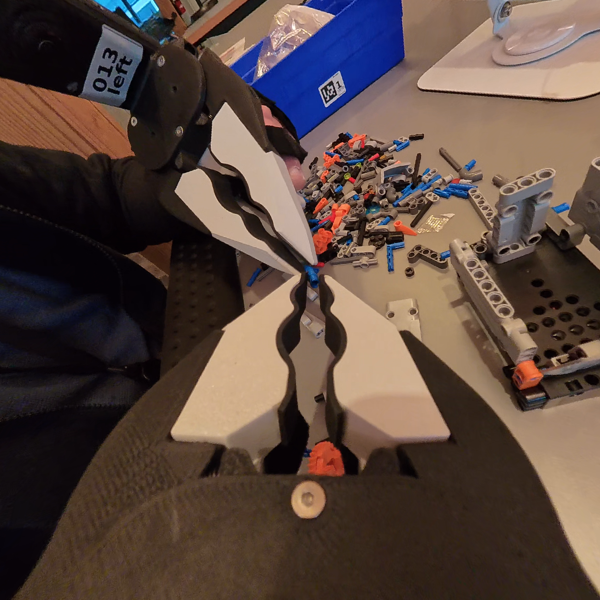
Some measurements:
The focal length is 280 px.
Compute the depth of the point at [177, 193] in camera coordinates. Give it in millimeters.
189 mm.
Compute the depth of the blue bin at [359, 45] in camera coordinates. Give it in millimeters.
413 mm.
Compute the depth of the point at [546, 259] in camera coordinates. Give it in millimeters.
163 mm.
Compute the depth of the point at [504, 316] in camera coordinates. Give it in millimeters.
130 mm.
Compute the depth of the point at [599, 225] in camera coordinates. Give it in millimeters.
139 mm.
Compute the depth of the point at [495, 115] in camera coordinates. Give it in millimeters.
287 mm.
